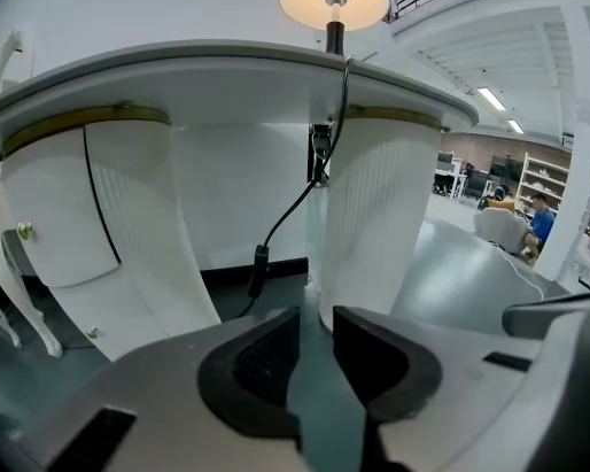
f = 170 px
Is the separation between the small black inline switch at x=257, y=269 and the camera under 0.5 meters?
Yes.
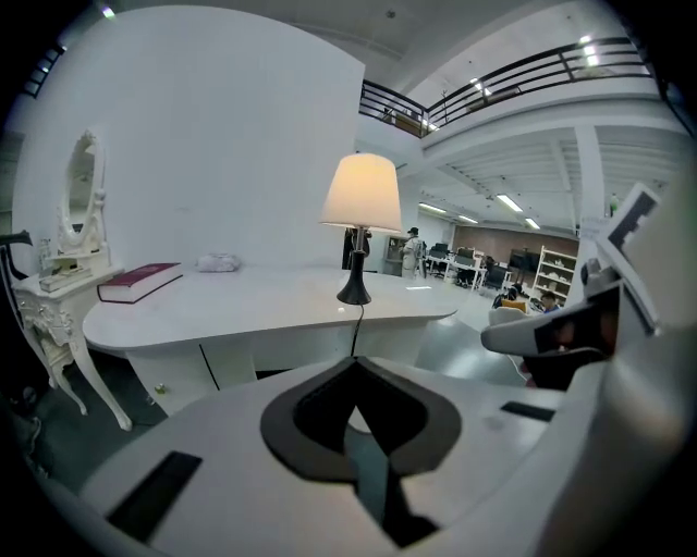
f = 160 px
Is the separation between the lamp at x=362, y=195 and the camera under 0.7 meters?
Yes.
